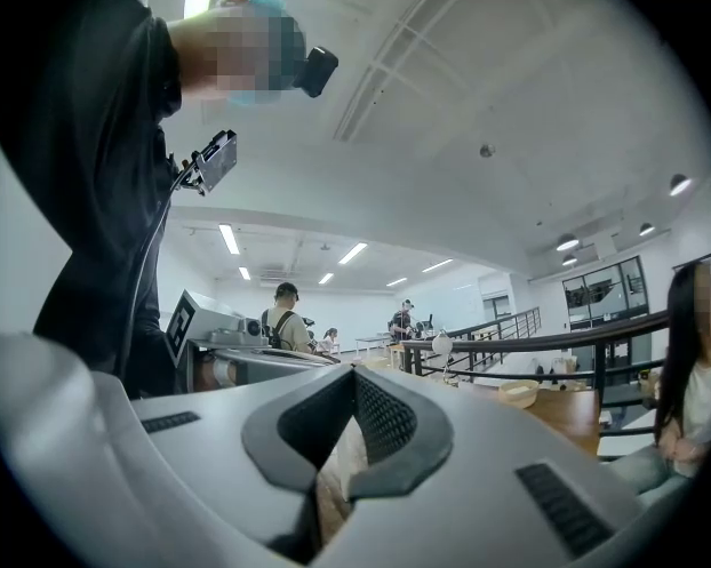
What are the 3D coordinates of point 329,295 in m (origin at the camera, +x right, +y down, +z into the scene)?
(-1.089, 0.483, 7.216)

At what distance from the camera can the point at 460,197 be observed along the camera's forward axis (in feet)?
9.410

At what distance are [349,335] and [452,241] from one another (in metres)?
5.722

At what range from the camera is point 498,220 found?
143.13 inches

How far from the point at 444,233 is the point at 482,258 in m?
1.227

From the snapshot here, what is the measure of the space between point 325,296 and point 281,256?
8.337 feet

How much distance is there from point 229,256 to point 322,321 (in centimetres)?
417.4

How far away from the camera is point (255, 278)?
623.0 cm

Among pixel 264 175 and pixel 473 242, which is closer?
pixel 264 175

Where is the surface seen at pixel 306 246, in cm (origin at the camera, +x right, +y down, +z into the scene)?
(-144.3, -112.2, 495.4)

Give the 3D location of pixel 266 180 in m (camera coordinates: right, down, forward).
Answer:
(-0.901, -1.058, 1.486)

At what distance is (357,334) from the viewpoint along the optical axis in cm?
722.0

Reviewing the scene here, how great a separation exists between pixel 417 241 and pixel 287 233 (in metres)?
3.316

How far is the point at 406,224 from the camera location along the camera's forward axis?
6.792 ft

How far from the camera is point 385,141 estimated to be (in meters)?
2.002

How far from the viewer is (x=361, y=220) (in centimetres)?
177.9

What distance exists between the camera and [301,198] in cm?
155.3

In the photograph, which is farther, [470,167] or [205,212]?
[470,167]

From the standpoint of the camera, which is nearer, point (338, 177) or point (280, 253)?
point (338, 177)

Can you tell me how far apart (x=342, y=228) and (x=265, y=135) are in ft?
5.315

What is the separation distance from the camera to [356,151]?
2043 millimetres

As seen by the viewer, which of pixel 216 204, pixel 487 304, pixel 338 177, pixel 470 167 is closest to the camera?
pixel 216 204

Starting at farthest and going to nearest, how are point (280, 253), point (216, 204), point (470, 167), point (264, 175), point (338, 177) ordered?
point (280, 253), point (470, 167), point (338, 177), point (264, 175), point (216, 204)
